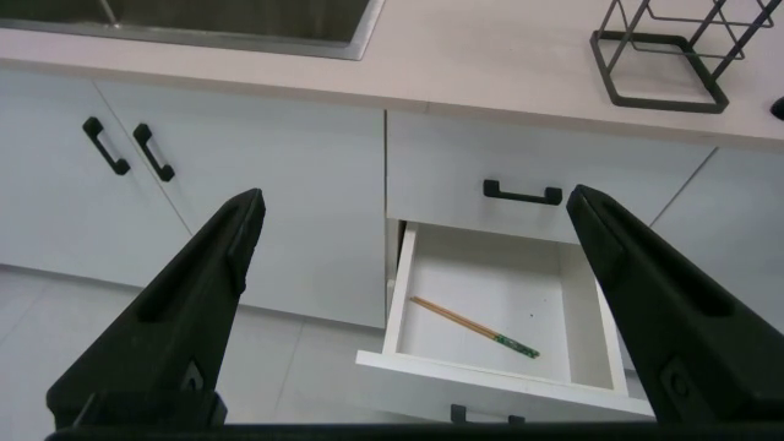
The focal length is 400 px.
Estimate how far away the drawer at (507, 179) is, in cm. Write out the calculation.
Physical size ≈ 37.3 cm
Endpoints: (387, 166), (672, 198)
Size in the image = √((672 − 387)² + (198 − 166)²) = 287 px
Depth = focal length × physical size ÷ size in the image = 400 × 37.3 ÷ 287 = 52.0 cm
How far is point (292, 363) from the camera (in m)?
0.99
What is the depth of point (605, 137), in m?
0.45
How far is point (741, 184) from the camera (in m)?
0.47
